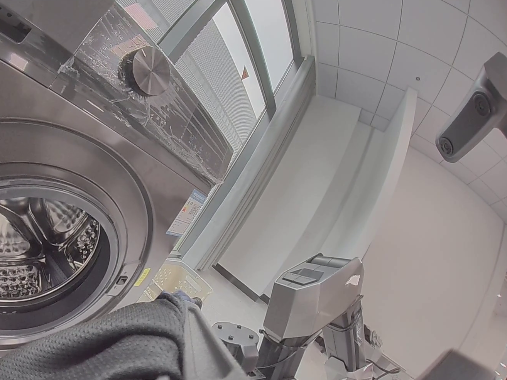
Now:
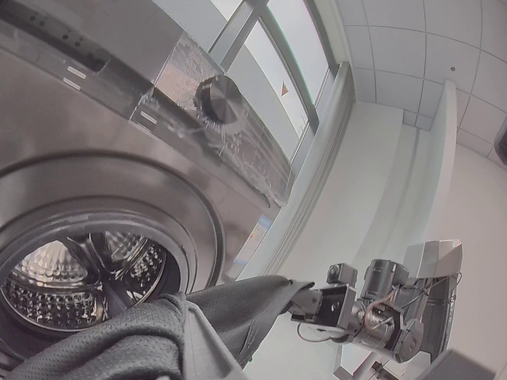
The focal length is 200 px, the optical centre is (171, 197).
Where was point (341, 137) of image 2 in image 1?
[296, 126]
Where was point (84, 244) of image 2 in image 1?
[25, 215]
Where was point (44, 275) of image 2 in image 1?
out of view
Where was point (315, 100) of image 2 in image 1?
[275, 88]
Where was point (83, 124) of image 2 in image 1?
[5, 92]
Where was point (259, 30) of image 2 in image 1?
[227, 11]
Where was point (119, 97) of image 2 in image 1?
[38, 66]
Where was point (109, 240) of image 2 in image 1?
[51, 212]
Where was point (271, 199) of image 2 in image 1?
[204, 174]
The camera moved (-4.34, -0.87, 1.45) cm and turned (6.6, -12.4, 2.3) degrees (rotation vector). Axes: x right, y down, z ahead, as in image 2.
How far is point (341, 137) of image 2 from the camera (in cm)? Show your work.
Same point in image 1: (296, 126)
Lens distortion: too large to triangulate
Depth ≈ 187.1 cm
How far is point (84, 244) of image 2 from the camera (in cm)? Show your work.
Same point in image 1: (25, 215)
Lens distortion: too large to triangulate
Depth ≈ 51.6 cm
